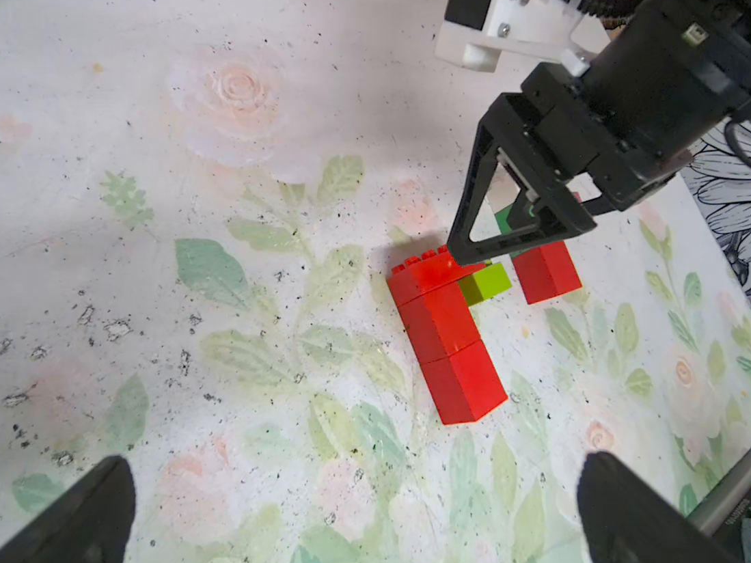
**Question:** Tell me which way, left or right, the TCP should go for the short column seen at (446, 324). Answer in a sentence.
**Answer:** Measured against the claw, the short column seen at (446, 324) lies right.

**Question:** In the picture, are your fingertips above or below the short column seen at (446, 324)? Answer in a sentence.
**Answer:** In the picture, the fingertips are below the short column seen at (446, 324).

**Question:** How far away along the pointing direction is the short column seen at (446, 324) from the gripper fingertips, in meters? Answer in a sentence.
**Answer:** Looking down the gripper's axis, the fingertips are behind the short column seen at (446, 324) by 0.171 m.

